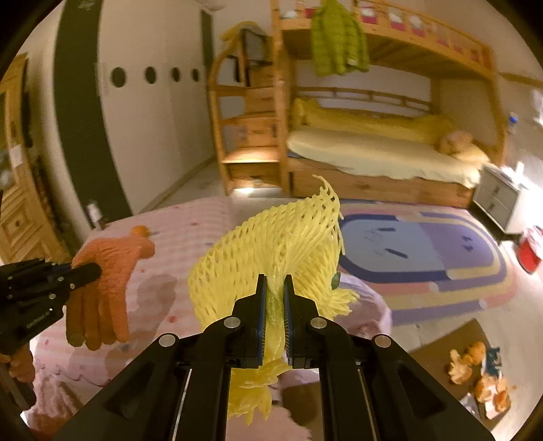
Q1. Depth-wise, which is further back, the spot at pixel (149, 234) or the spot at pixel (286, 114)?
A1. The spot at pixel (286, 114)

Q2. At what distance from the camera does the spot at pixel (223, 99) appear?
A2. 2.311 meters

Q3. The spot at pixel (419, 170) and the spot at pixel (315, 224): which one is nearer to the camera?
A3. The spot at pixel (315, 224)

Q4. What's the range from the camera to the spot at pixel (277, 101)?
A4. 1.076 meters

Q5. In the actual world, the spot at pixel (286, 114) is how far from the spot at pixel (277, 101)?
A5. 0.102 meters

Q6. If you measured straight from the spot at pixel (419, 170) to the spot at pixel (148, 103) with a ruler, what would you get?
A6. 2.041 meters

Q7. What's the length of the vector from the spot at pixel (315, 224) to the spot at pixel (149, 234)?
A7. 0.425 meters

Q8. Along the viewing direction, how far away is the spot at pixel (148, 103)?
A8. 1.200 meters

